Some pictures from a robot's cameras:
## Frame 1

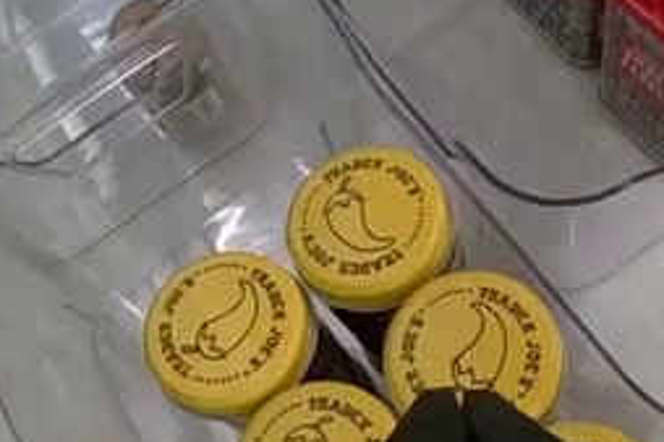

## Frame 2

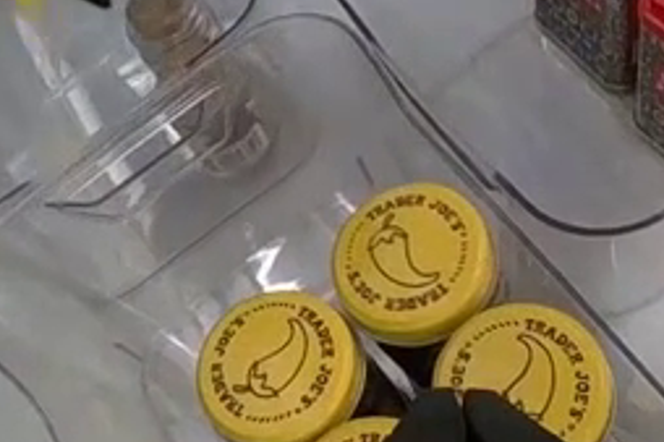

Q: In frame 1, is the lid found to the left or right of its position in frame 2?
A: left
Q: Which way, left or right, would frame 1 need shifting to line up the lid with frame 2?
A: right
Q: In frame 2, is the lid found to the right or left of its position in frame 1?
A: right
